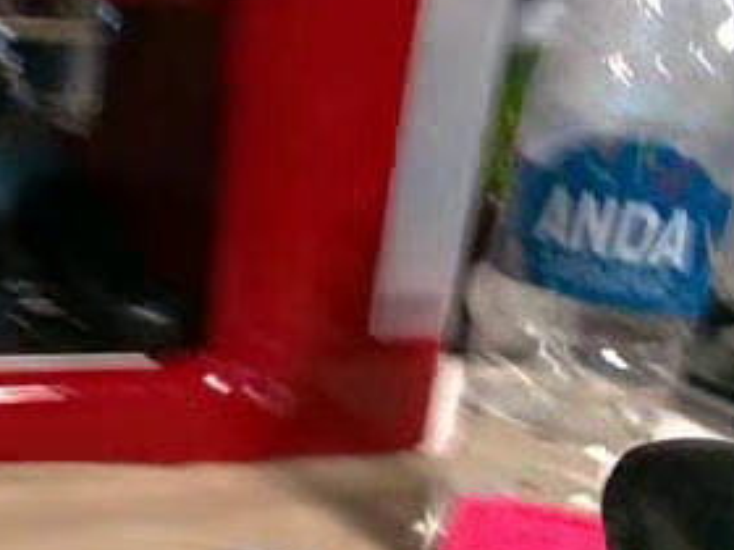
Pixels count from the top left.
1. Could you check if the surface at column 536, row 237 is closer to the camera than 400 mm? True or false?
True.
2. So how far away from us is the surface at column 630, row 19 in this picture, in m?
0.292 m.
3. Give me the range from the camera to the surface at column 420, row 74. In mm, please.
375 mm.
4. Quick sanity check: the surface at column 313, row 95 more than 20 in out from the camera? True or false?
False.
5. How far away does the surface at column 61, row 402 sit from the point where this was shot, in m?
0.345 m.
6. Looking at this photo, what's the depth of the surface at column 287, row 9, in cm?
34.6 cm.
